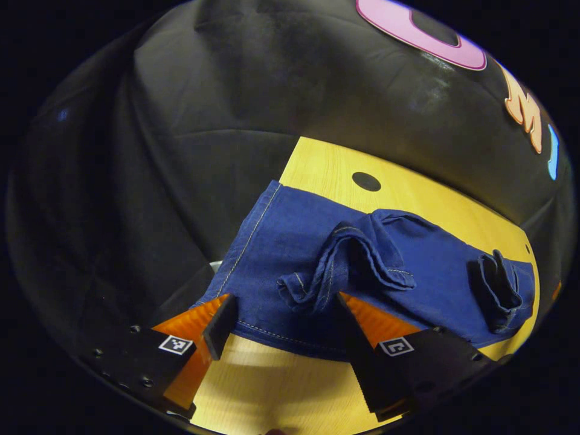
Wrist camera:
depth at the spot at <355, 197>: 25.9 centimeters
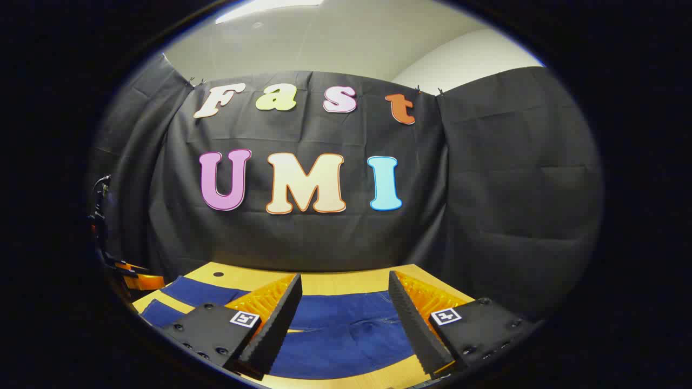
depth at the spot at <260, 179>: 68.0 centimeters
